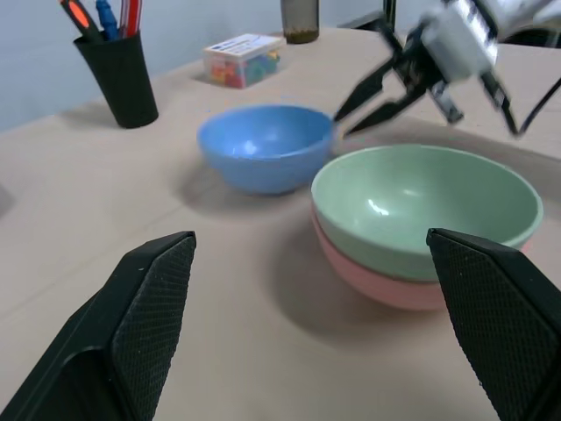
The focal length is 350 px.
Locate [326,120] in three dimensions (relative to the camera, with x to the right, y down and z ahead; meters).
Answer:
(0.045, -0.089, 0.335)

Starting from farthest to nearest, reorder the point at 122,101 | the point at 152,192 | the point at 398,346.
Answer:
the point at 122,101
the point at 152,192
the point at 398,346

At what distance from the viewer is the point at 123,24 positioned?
1.528 ft

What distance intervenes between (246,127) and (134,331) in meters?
0.336

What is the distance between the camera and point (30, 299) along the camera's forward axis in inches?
11.12

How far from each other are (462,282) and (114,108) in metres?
0.546

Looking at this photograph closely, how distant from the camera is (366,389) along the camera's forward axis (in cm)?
19.5

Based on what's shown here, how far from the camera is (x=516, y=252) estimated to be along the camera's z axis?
7.5 cm

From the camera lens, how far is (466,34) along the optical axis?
0.239 meters

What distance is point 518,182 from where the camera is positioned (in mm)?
223

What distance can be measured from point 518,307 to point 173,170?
0.394 meters

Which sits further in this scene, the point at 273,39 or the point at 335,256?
the point at 273,39

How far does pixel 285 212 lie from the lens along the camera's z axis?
1.058ft

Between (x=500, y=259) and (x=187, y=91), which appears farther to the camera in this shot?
(x=187, y=91)

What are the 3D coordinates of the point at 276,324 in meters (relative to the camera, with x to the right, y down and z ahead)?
(-0.002, 0.076, 0.236)

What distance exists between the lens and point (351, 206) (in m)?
0.273

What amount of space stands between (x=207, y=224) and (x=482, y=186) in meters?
0.230
